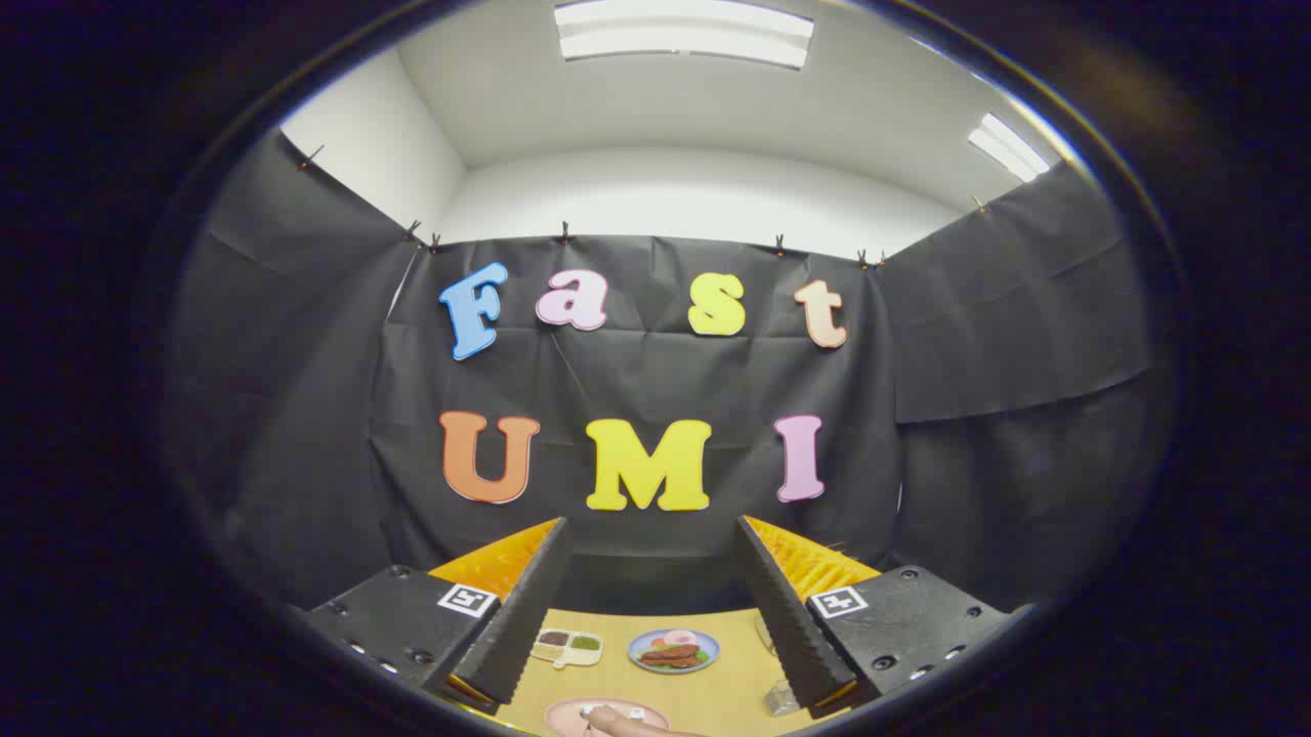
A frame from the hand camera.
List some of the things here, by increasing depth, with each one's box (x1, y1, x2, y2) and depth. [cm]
- orange foam letter: [439, 410, 541, 505], 85.0 cm
- yellow foam letter: [586, 419, 712, 511], 90.4 cm
- pink foam letter: [773, 416, 823, 503], 94.3 cm
- blue foam letter: [438, 262, 508, 361], 99.7 cm
- pink foam letter: [536, 269, 607, 331], 104.5 cm
- yellow foam letter: [688, 272, 746, 336], 108.0 cm

